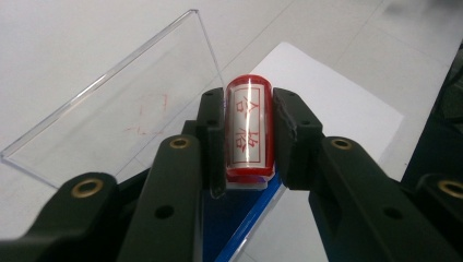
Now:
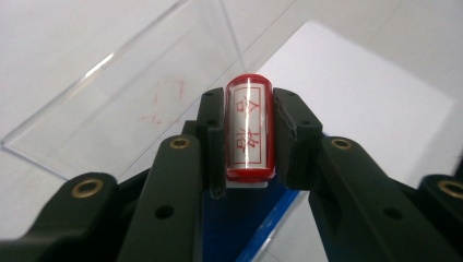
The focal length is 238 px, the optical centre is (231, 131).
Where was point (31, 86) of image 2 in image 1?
[15, 98]
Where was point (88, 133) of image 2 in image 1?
[75, 144]
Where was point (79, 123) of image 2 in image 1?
[65, 134]
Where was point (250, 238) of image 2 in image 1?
[228, 239]
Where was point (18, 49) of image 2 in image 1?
[1, 61]
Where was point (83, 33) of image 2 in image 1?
[69, 47]
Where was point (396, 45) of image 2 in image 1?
[358, 65]
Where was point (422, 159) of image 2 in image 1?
hidden
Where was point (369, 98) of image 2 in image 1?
[334, 112]
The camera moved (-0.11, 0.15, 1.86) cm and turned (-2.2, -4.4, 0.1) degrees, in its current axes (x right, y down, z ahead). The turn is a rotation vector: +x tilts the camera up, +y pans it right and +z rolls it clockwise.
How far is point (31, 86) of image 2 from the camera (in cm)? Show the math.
Same point in image 1: (15, 98)
Lens distortion: small
Without the rotation = (15, 98) rotated by (2.2, 4.4, -0.1) degrees = (45, 91)
Disparity in x = 45 - 31 = 14 px
Pixels from centre = 45 - 231 = -186 px
Depth = (focal length × move right - pixels from centre × move ahead) / disparity = (238 × (-0.11) - (-186) × 1.86) / 14 = (-26.18 - (-345.96)) / 14 = 319.78 / 14 = 22.8 cm
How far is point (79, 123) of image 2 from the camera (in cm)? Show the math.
Same point in image 1: (65, 134)
Lens distortion: small
Without the rotation = (65, 134) rotated by (2.2, 4.4, -0.1) degrees = (91, 125)
Disparity in x = 91 - 79 = 12 px
Pixels from centre = 91 - 231 = -140 px
Depth = (focal length × move right - pixels from centre × move ahead) / disparity = (238 × (-0.11) - (-140) × 1.86) / 12 = (-26.18 - (-260.4)) / 12 = 234.22 / 12 = 19.5 cm
